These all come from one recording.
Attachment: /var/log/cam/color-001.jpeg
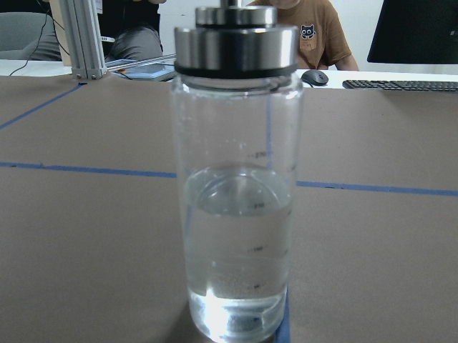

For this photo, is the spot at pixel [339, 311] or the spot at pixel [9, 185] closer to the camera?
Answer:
The spot at pixel [339, 311].
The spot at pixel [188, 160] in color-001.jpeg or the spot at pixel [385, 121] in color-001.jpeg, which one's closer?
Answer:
The spot at pixel [188, 160] in color-001.jpeg.
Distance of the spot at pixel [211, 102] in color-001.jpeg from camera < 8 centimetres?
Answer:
No.
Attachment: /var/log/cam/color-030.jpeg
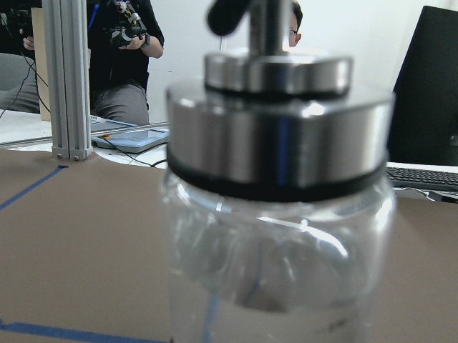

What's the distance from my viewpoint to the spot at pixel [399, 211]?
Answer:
58.1 centimetres.
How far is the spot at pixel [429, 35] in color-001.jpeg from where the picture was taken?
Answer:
73.7 centimetres.
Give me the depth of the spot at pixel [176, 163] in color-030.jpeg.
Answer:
37.6 centimetres.
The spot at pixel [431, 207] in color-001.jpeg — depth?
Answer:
31.2 centimetres.
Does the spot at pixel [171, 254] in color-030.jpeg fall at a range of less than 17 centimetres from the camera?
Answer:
No.
